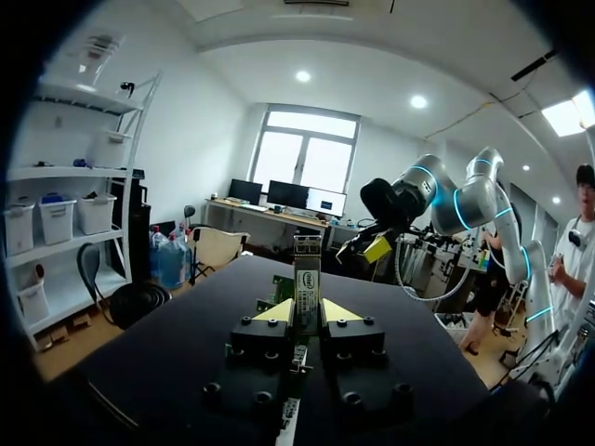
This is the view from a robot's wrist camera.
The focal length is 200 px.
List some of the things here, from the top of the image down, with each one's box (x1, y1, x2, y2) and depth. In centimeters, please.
1. computer monitor: [228, 179, 262, 205], 320.1 cm
2. computer monitor: [267, 180, 309, 209], 296.3 cm
3. computer monitor: [306, 188, 346, 217], 286.6 cm
4. black chair: [184, 205, 201, 230], 211.7 cm
5. blue water jug: [150, 225, 168, 278], 146.6 cm
6. beige chair: [188, 227, 250, 285], 135.9 cm
7. blue water jug: [159, 233, 188, 289], 143.2 cm
8. green circuit board: [257, 275, 295, 314], 26.2 cm

